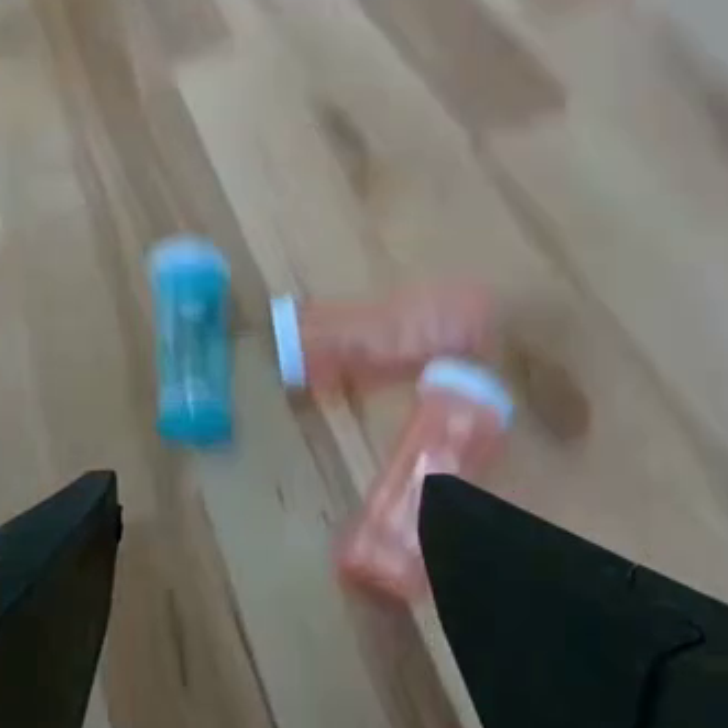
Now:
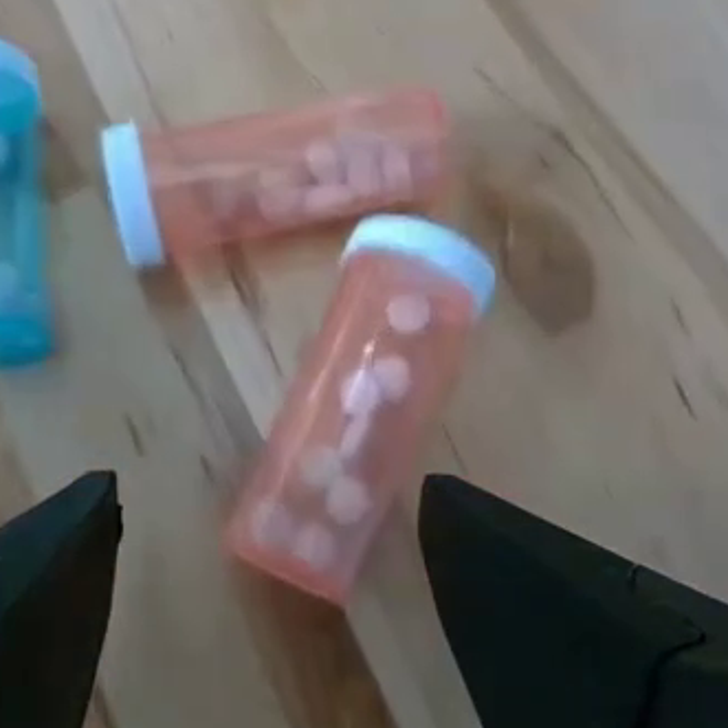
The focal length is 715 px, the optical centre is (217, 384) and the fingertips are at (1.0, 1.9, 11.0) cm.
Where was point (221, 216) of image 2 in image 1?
[342, 357]
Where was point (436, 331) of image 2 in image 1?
[476, 435]
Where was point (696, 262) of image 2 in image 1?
[661, 403]
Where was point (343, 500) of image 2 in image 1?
[413, 539]
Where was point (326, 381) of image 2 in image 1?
[404, 464]
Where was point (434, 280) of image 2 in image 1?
[476, 403]
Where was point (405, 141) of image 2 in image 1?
[460, 316]
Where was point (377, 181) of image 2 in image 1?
[442, 340]
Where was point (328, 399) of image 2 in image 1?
[405, 475]
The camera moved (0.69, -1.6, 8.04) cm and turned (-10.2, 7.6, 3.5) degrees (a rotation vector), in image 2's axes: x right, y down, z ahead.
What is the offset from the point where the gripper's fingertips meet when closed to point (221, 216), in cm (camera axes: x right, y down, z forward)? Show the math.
In image 1: (342, 357)
Lens distortion: small
With the camera's turn undone = (342, 357) rotated by (10.2, -7.6, -3.5) degrees = (242, 224)
Disparity in x = 242 - 221 = 21 px
Pixels from centre = 242 - 217 = 25 px
Depth = (focal length · move right - pixels from centre · move ahead) / disparity = (715 · 0.69 - 25 · 8.04) / 21 = (493.35 - 201) / 21 = 292.35 / 21 = 13.9 cm
Right of the camera = (x - centre x) · depth / focal length = (221 - 217) · 13.9 / 715 = 0.1 cm
Down from the camera = (y - centre y) · depth / focal length = (216 - 384) · 13.9 / 715 = -3.3 cm
From the fingertips = (right, down, depth) - fingertips = (0.1, -3.3, 13.9) - (1.0, 1.9, 11.0) = (-0.9, -5.2, 2.9) cm
Between the fingers? no
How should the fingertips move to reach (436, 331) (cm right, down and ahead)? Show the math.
In image 1: (476, 435)
Lens distortion: small
With the camera's turn undone = (476, 435) rotated by (10.2, -7.6, -3.5) degrees = (373, 295)
Disparity in x = 373 - 436 = -63 px
Pixels from centre = 373 - 217 = 156 px
Depth = (focal length · move right - pixels from centre · move ahead) / disparity = (715 · 0.69 - 156 · 8.04) / (-63) = (493.35 - 1254.24) / (-63) = -760.89 / (-63) = 12.1 cm
Right of the camera = (x - centre x) · depth / focal length = (436 - 217) · 12.1 / 715 = 3.7 cm
Down from the camera = (y - centre y) · depth / focal length = (331 - 384) · 12.1 / 715 = -0.9 cm
From the fingertips = (right, down, depth) - fingertips = (3.7, -0.9, 12.1) - (1.0, 1.9, 11.0) = (2.7, -2.8, 1.1) cm
Between the fingers? no
